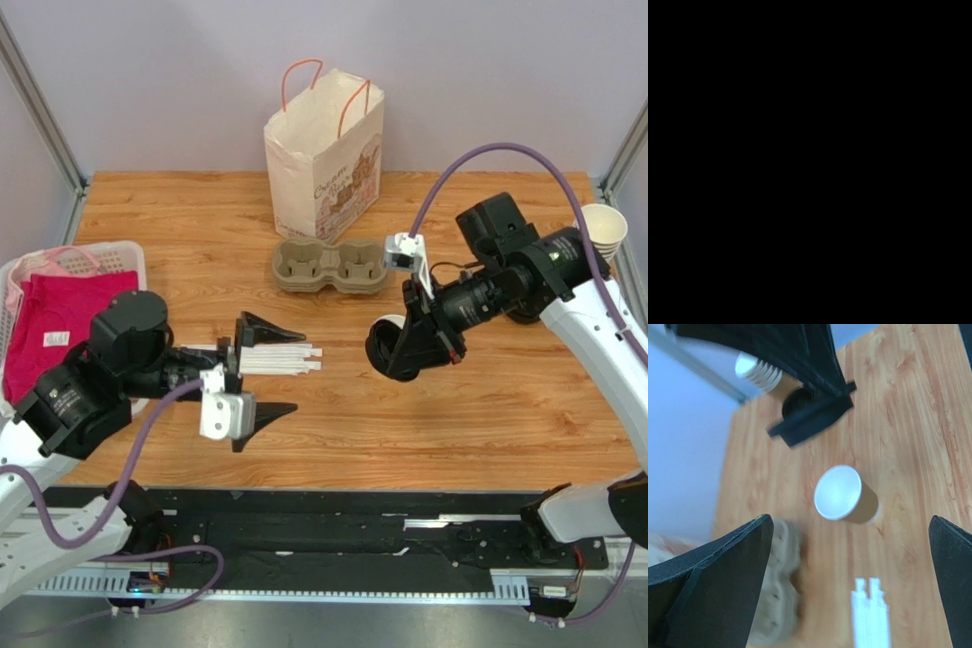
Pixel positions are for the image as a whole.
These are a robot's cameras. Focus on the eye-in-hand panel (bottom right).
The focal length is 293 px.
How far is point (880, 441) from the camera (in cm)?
57.2
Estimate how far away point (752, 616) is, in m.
0.122
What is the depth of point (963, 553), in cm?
10.8
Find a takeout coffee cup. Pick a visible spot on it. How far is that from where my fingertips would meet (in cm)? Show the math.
Where the fingertips would meet: pixel (851, 526), depth ~ 14.9 cm
Takeout coffee cup: pixel (845, 494), depth ~ 52.2 cm
Forward = object depth - fingertip depth = 52.2 - 14.9 = 37.3 cm
Right of the fingertips ~ -1.3 cm
Down from the fingertips ~ -0.9 cm
Total distance = sqrt(forward**2 + right**2 + down**2) = sqrt(37.3**2 + (-1.3)**2 + (-0.9)**2) = 37.3 cm
